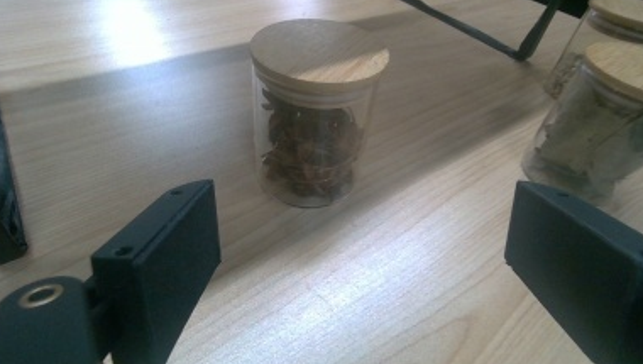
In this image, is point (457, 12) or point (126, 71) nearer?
point (126, 71)

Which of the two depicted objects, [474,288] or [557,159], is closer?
[474,288]

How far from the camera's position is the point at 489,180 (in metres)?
0.25

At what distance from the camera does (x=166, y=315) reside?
0.229 feet

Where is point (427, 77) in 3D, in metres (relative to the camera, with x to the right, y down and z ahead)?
(0.100, -0.099, 0.341)

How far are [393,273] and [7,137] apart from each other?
25.4 cm

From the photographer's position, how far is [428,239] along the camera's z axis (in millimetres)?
209

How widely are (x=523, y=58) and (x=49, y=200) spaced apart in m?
0.43

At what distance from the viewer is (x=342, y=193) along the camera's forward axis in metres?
0.22

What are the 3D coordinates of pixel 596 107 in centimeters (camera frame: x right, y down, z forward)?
(15.4, -4.2, 20.0)

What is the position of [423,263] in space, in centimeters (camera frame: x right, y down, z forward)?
(5.5, 4.4, 19.7)

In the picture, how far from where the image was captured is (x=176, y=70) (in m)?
0.31

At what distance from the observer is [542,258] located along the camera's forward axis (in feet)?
0.27

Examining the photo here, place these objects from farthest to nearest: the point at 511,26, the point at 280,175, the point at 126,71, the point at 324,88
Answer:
1. the point at 511,26
2. the point at 126,71
3. the point at 280,175
4. the point at 324,88

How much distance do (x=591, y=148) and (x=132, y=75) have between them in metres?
0.33

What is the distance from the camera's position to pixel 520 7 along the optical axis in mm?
514

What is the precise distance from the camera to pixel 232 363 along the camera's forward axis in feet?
0.51

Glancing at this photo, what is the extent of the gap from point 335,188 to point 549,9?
0.30 m

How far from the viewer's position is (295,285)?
0.18m

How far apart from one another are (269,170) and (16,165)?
155 millimetres

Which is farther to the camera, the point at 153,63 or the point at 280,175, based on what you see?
the point at 153,63

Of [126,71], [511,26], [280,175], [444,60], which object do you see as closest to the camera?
[280,175]

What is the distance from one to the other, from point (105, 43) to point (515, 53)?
0.41m
